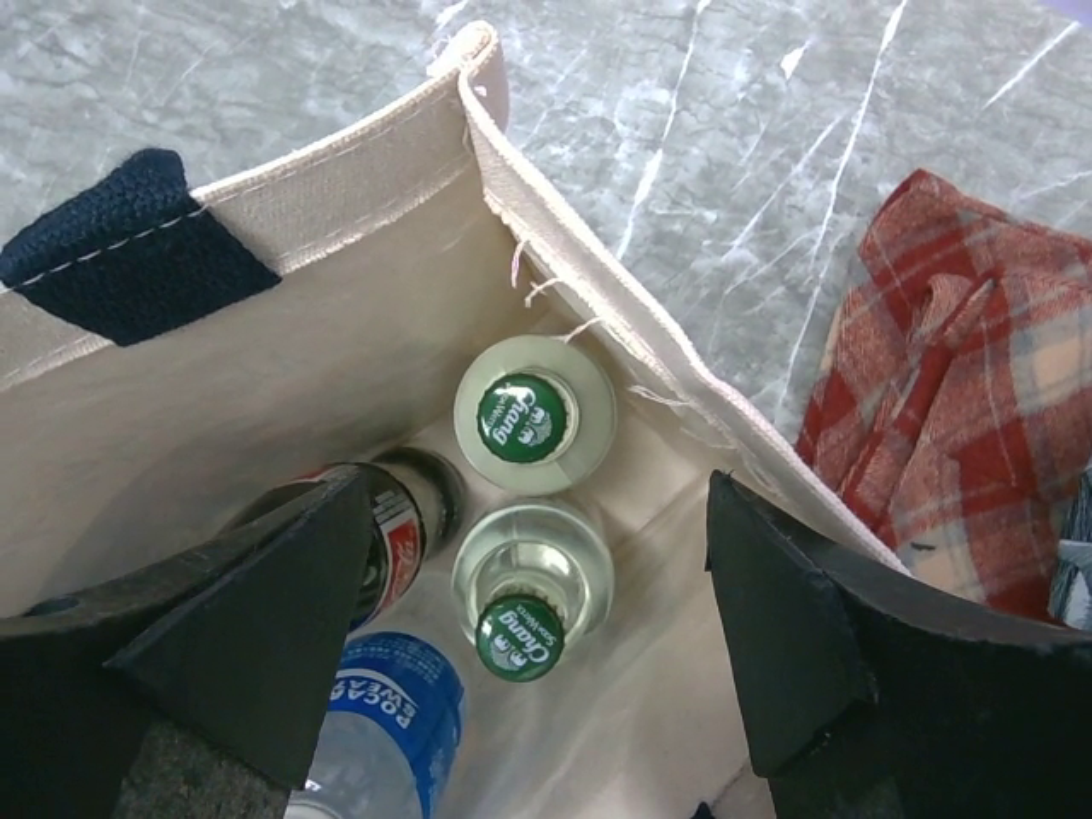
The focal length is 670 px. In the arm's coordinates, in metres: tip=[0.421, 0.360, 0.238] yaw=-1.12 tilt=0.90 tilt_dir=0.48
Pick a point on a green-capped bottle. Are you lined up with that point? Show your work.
Green-capped bottle: at (536, 413)
Where the gripper would land if it went straight down: (556, 463)
Gap right in the image ≈ -0.003 m
Gap up in the image ≈ 0.017 m
Image right, in the arm's axes = (cos(yaw), sin(yaw)) = (cos(-1.12), sin(-1.12)) = (0.436, -0.900)
Image up, in the arm's axes = (-sin(yaw), cos(yaw)) = (0.900, 0.436)
Move = gap right × image right + gap up × image up = -0.003 × (0.436, -0.900) + 0.017 × (0.900, 0.436) = (0.014, 0.010) m
Target = tip + move = (0.421, 0.360) + (0.014, 0.010) = (0.435, 0.370) m
Length of the move = √(0.014² + 0.010²) = 0.017 m
Lined up (within 0.02 m)? 0.017 < 0.02, so yes
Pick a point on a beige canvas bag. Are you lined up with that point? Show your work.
Beige canvas bag: at (418, 243)
Where the gripper would land if it went straight down: (556, 463)
Gap right in the image ≈ -0.027 m
Gap up in the image ≈ 0.055 m
Image right, in the arm's axes = (cos(yaw), sin(yaw)) = (cos(-1.12), sin(-1.12)) = (0.436, -0.900)
Image up, in the arm's axes = (-sin(yaw), cos(yaw)) = (0.900, 0.436)
Move = gap right × image right + gap up × image up = -0.027 × (0.436, -0.900) + 0.055 × (0.900, 0.436) = (0.038, 0.048) m
Target = tip + move = (0.421, 0.360) + (0.038, 0.048) = (0.459, 0.408) m
Length of the move = √(0.038² + 0.048²) = 0.061 m
Lined up (within 0.02 m)? 0.061 ≥ 0.02, so no
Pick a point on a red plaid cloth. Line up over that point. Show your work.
Red plaid cloth: at (949, 417)
Where the gripper would land if it went straight down: (556, 463)
Gap right in the image ≈ 0.190 m
Gap up in the image ≈ 0.017 m
Image right, in the arm's axes = (cos(yaw), sin(yaw)) = (cos(-1.12), sin(-1.12)) = (0.436, -0.900)
Image up, in the arm's axes = (-sin(yaw), cos(yaw)) = (0.900, 0.436)
Move = gap right × image right + gap up × image up = 0.190 × (0.436, -0.900) + 0.017 × (0.900, 0.436) = (0.098, -0.164) m
Target = tip + move = (0.421, 0.360) + (0.098, -0.164) = (0.519, 0.196) m
Length of the move = √(0.098² + (-0.164)²) = 0.191 m
Lined up to begin with (within 0.02 m)? 0.191 ≥ 0.02, so no
